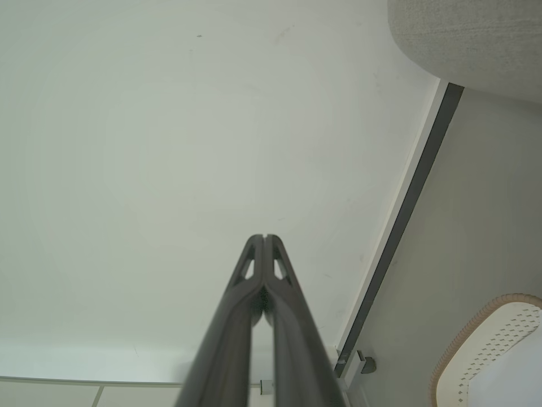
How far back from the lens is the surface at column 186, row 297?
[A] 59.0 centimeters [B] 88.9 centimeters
B
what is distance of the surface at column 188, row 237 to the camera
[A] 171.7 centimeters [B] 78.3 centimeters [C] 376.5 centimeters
B
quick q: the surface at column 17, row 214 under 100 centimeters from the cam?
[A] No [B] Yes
B
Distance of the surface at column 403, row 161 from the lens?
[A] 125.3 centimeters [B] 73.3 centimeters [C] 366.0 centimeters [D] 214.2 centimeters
B
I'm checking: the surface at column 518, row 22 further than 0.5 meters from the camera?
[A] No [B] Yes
A
